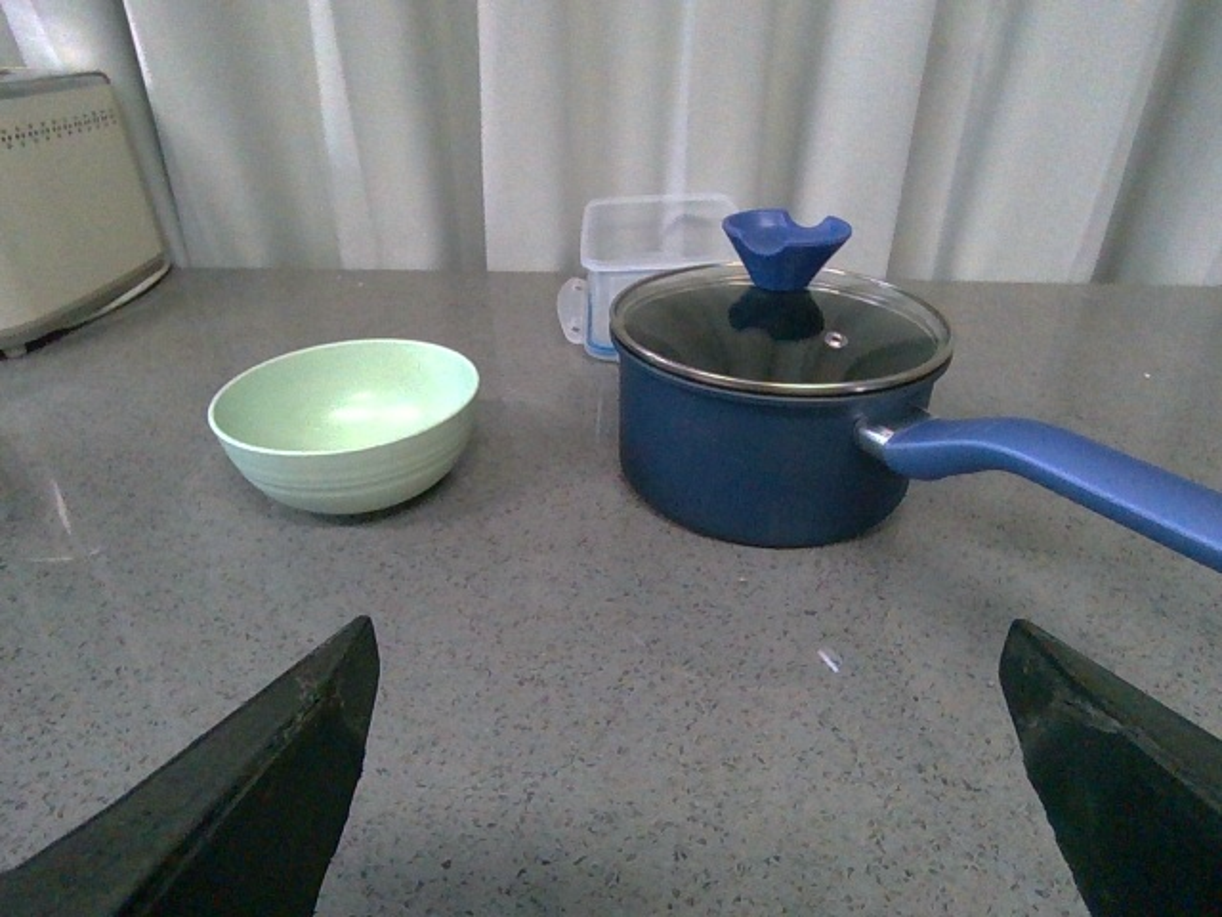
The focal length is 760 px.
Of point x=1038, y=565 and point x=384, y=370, point x=1038, y=565 is lower.
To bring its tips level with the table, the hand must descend 5.9 inches.
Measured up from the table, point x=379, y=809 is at 0.0 inches.
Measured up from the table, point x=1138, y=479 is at 3.6 inches.
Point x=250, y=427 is 1.6 inches above the table.
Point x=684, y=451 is 1.9 inches above the table.
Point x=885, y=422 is 2.8 inches above the table.
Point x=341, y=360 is 2.1 inches above the table.
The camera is 8.7 inches above the table.
